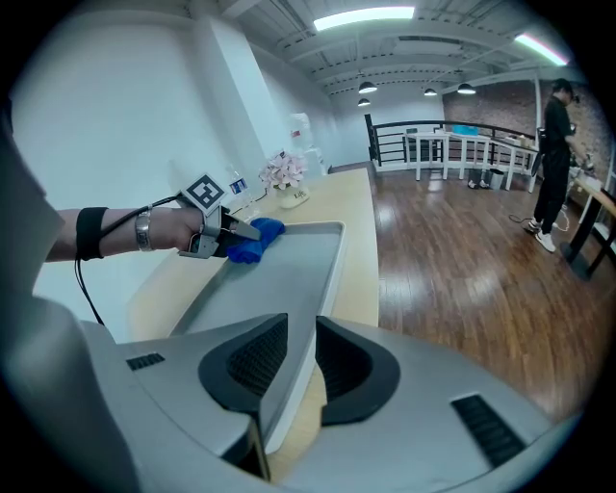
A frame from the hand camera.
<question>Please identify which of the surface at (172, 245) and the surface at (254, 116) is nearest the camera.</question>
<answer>The surface at (172, 245) is in front.</answer>
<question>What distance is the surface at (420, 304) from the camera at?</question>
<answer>75.7 centimetres, roughly.</answer>
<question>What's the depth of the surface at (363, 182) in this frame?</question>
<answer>The surface at (363, 182) sits about 52.9 centimetres away.</answer>
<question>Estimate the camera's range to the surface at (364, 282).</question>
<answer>Somewhere near 21.3 centimetres.</answer>
